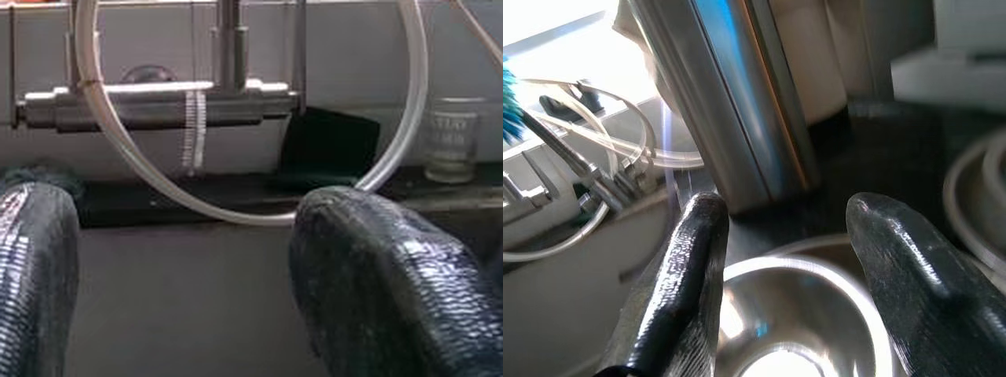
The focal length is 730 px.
Calculate the distance from point [493, 326] to the faucet seen at [224, 92].
A. 183.5 centimetres
B. 41.0 centimetres
C. 86.7 centimetres
B.
What distance is the faucet seen at [224, 92] from the camera at?
A. 46.9 centimetres
B. 138.3 centimetres
C. 80.6 centimetres
D. 237.5 centimetres
A.
What depth does the camera see point [11, 99] at?
A. 22.6 centimetres
B. 45.2 centimetres
B.
Compare the depth of point [383, 218] and point [480, 217]. Which is farther?
A. point [480, 217]
B. point [383, 218]
A.
Depth to point [430, 118], please.
A. 31.6 centimetres
B. 53.0 centimetres
B.
From where the camera sits, does point [247, 240] lie nearer than point [493, 326]?
A. No
B. Yes
A.
What distance separates point [432, 99] from the camera?
A. 105.0 centimetres
B. 54.0 centimetres
B.
